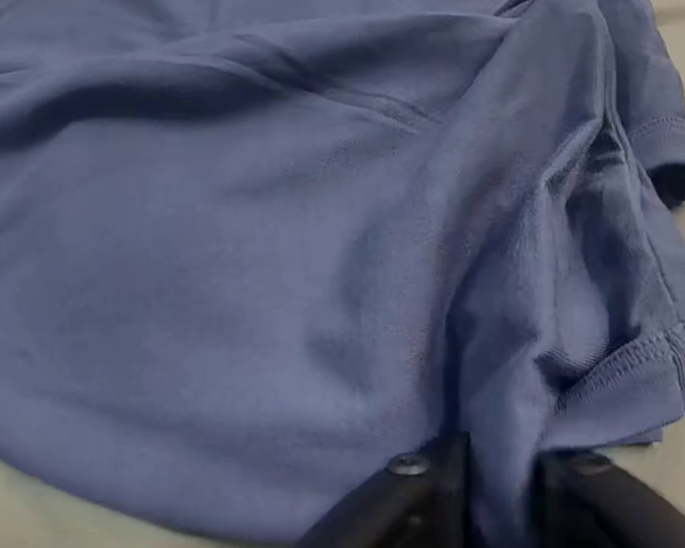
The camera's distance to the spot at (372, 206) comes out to 6 in.
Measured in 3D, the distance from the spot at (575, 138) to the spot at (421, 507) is 4 in.
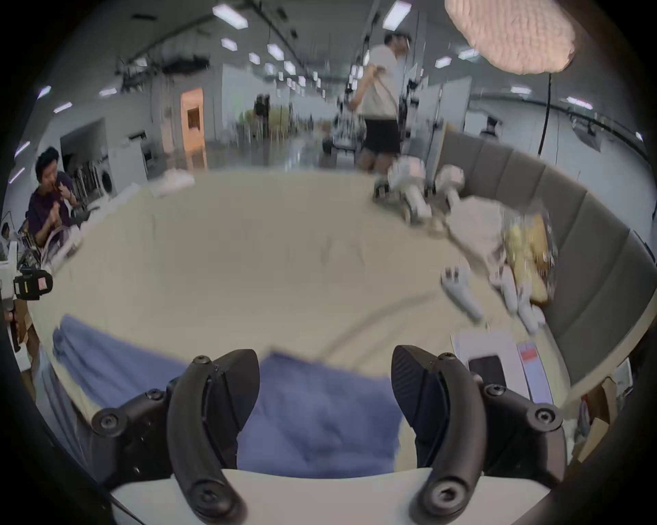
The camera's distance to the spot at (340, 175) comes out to 35 in.
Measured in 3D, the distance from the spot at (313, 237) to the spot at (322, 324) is 9 in.
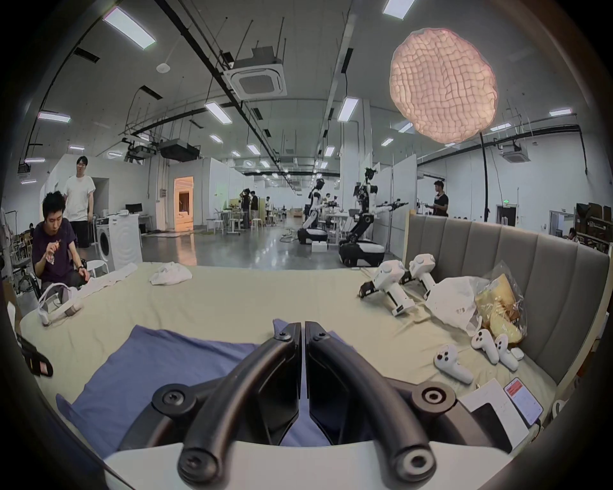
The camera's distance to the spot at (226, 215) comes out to 242 in.
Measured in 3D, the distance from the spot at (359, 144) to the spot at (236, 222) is 204 in.
